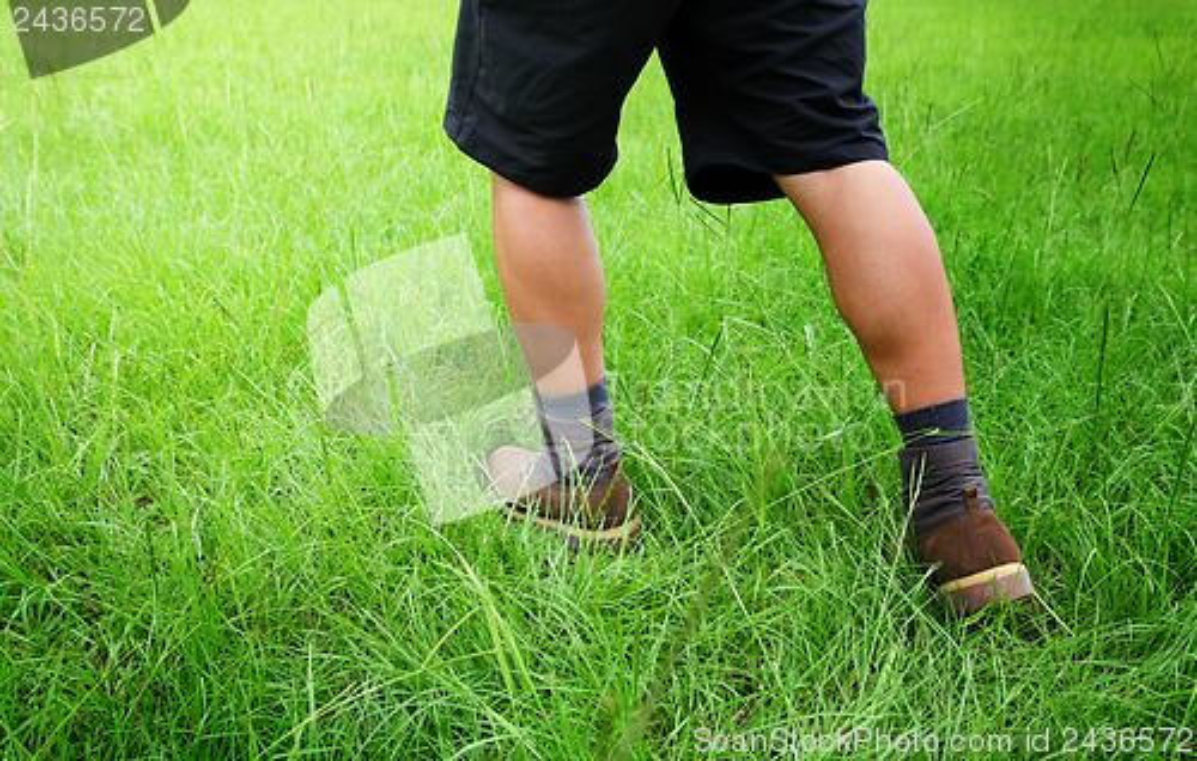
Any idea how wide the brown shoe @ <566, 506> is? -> 0.4 ft
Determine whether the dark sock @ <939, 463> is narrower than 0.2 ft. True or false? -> false
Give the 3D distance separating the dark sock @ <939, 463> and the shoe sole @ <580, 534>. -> 1.5 ft
